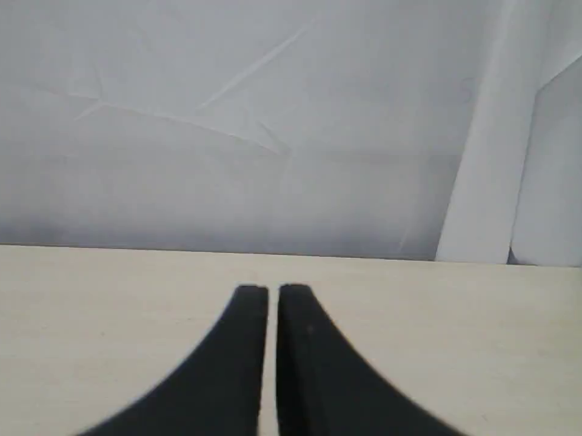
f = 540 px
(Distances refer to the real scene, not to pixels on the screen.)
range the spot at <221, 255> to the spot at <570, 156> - 44.7 centimetres
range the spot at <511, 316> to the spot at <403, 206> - 19.2 centimetres
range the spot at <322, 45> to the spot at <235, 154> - 17.0 centimetres
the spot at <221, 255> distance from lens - 68.7 centimetres
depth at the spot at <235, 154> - 68.4 centimetres
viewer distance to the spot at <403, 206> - 72.3 centimetres
